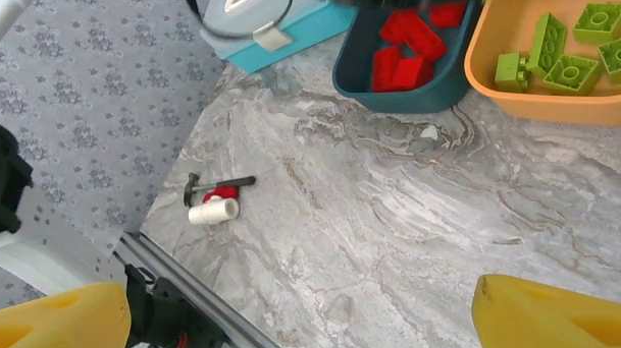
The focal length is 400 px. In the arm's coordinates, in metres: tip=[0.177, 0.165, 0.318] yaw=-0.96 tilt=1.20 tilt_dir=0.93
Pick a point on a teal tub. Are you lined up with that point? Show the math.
Teal tub: at (402, 95)
Spot straight below the gripper: below the picture
Error right in the picture ≈ -0.042 m
Error up in the picture ≈ 0.265 m
Picture right, in the arm's axes = (cos(yaw), sin(yaw)) = (cos(-0.96), sin(-0.96)) = (0.574, -0.819)
Picture up, in the arm's axes = (-sin(yaw), cos(yaw)) = (0.819, 0.574)
Move = error right × picture right + error up × picture up = -0.042 × (0.574, -0.819) + 0.265 × (0.819, 0.574) = (0.193, 0.187) m
Target = tip + move = (0.177, 0.165) + (0.193, 0.187) = (0.370, 0.352) m
Distance to move = √(0.193² + 0.187²) = 0.269 m
Lined up (within 0.02 m)? 0.269 ≥ 0.02, so no
